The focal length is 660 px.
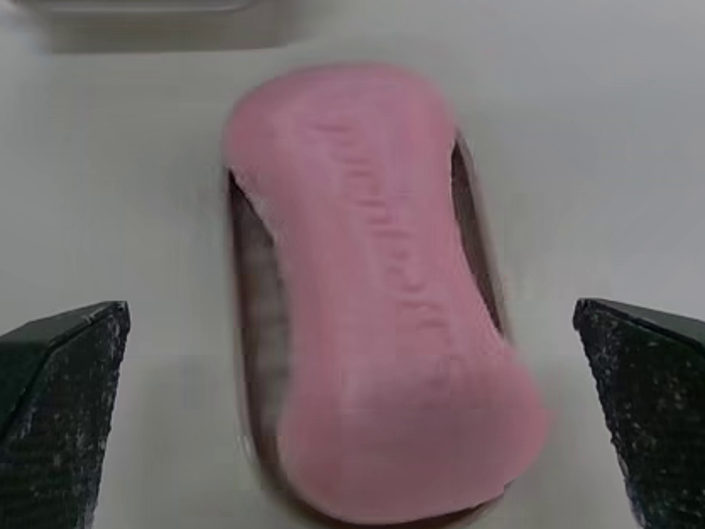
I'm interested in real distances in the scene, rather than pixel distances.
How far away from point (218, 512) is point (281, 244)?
2.05 inches

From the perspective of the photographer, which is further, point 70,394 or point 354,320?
point 354,320

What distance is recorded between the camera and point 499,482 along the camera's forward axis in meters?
0.116

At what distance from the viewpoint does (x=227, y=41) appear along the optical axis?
0.174 meters

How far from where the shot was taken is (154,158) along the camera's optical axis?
15.8 cm

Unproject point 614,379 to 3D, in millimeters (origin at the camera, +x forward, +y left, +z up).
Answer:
(94, -36, -16)

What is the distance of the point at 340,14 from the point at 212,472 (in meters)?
0.124

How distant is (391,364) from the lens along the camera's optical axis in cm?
11.1

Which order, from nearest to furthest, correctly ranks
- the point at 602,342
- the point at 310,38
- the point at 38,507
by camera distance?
the point at 38,507 < the point at 602,342 < the point at 310,38

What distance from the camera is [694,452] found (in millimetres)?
76

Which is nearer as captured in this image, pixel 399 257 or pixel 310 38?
pixel 399 257

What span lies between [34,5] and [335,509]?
0.432 feet

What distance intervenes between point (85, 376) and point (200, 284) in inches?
2.45

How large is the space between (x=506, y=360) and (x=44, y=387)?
0.077 m

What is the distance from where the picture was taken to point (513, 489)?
0.414 ft

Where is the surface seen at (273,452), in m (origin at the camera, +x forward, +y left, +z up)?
(0.127, 0.016, -0.037)

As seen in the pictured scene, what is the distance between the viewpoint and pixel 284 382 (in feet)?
0.433

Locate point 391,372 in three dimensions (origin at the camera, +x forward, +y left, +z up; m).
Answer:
(0.110, -0.006, -0.018)

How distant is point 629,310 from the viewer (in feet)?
0.314

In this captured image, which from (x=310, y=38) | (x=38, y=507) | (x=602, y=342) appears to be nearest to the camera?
(x=38, y=507)

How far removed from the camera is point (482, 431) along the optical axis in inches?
4.41

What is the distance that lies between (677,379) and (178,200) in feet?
0.363
